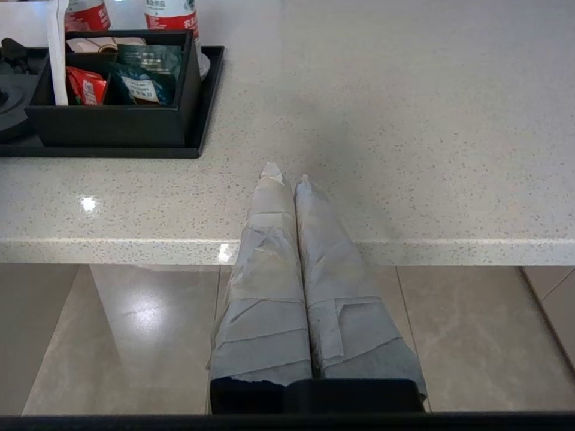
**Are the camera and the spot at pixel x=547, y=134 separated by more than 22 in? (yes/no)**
no

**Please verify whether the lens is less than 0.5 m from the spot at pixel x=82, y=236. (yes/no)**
yes

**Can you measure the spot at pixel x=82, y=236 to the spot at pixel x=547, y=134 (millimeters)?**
472 mm

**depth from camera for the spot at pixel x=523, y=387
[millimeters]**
1182 mm

